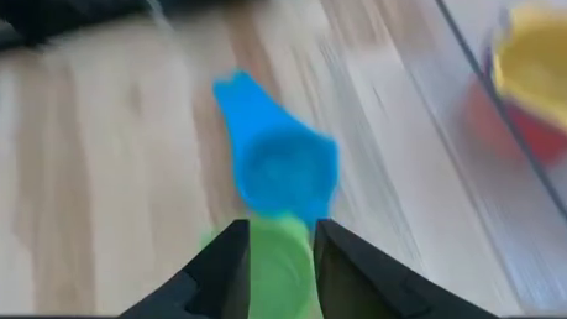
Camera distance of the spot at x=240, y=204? Approximately 28.7 cm
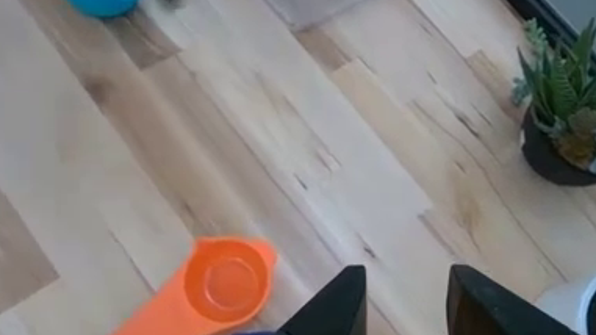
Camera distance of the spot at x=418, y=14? Approximately 50.4 cm
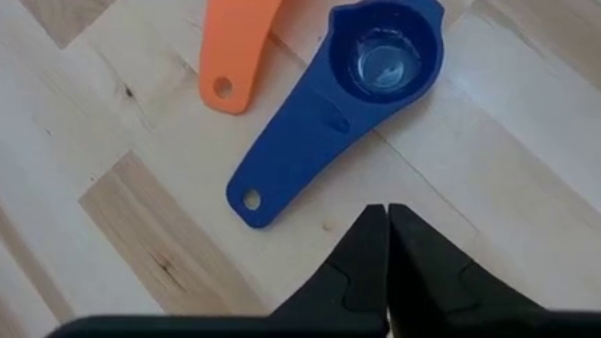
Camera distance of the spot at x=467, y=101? Approximately 21.0 cm
